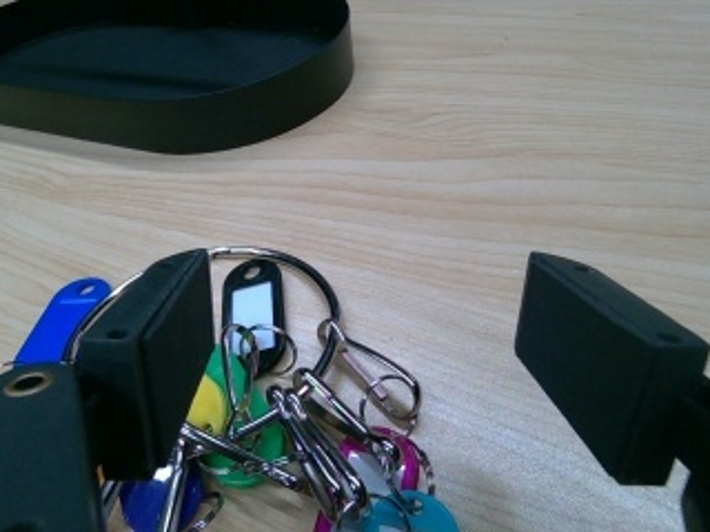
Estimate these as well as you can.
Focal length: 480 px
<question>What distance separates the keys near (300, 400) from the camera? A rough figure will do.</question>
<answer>I'd estimate 13 cm.</answer>
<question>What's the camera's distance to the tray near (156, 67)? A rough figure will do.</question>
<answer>30 cm or so.</answer>
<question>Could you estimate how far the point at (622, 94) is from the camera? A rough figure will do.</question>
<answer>Close to 24 cm.</answer>
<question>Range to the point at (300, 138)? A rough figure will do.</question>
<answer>Somewhere near 23 cm.</answer>
